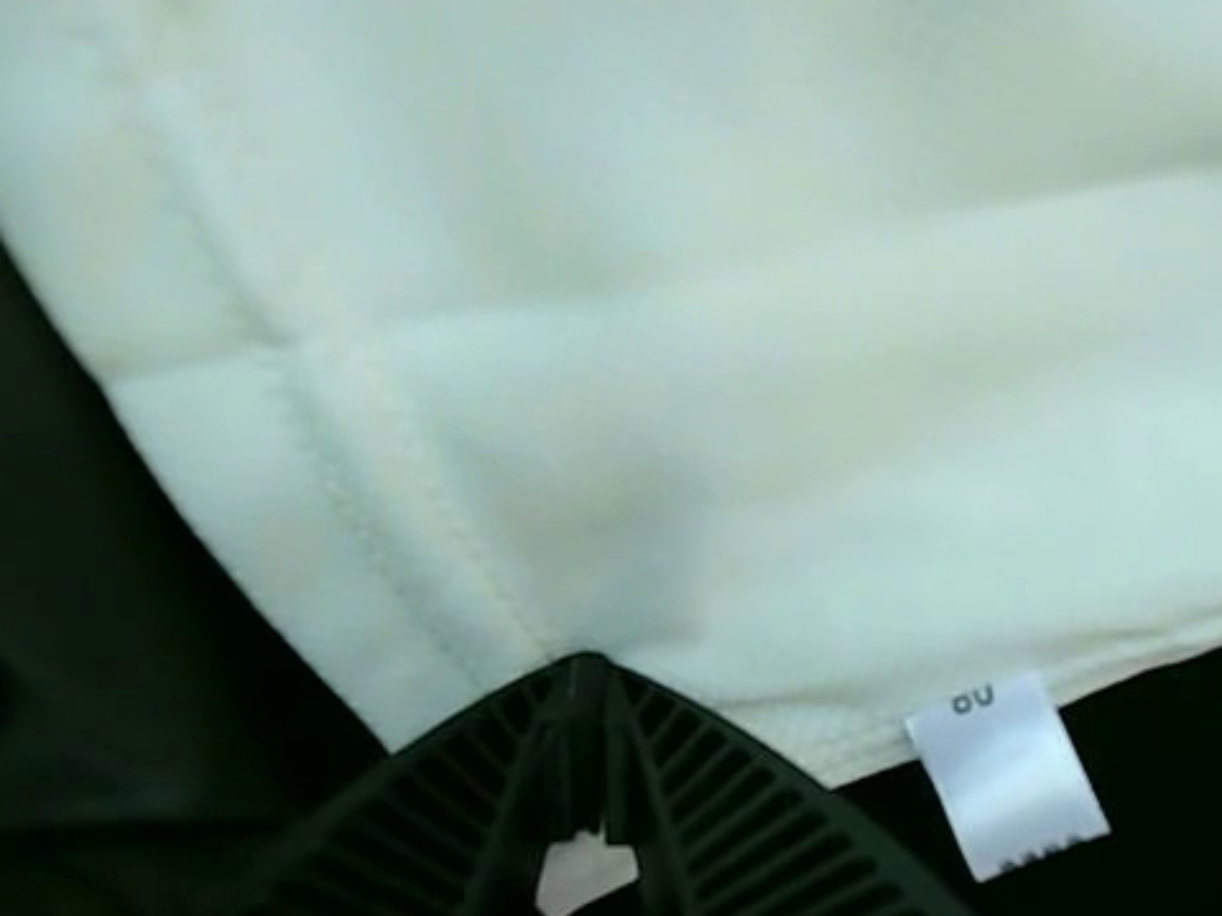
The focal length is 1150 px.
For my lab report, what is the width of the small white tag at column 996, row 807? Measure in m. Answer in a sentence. It measures about 0.017 m.
